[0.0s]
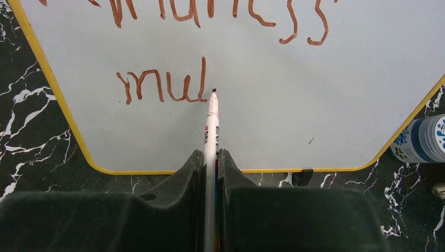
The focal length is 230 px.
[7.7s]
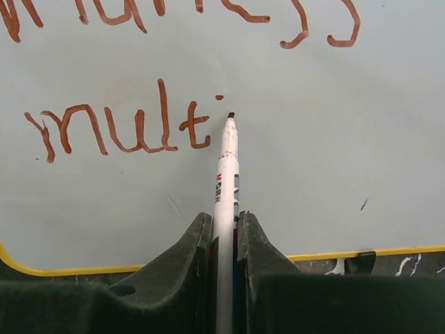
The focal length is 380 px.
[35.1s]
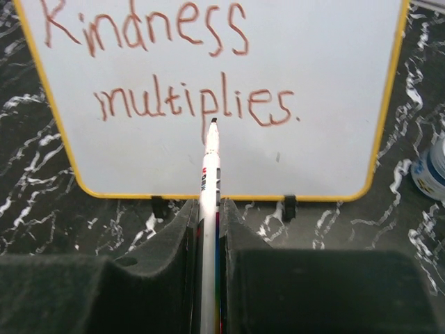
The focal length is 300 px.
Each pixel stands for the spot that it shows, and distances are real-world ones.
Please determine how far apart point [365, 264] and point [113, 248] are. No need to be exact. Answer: 0.39 m
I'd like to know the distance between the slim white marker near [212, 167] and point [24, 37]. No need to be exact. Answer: 0.58 m
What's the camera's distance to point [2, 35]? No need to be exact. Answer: 0.56 m
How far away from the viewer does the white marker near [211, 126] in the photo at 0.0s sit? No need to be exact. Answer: 0.16 m
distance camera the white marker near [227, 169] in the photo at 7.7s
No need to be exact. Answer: 0.16 m
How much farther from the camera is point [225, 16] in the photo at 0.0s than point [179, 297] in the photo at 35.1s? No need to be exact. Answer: 0.08 m
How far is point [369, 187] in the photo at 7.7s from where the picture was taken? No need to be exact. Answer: 0.24 m
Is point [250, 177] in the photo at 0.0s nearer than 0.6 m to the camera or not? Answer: Yes
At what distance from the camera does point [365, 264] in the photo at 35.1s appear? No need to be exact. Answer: 0.03 m
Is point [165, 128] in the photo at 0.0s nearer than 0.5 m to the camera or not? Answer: Yes
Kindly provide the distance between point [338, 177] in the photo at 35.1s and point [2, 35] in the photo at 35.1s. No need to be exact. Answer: 0.63 m
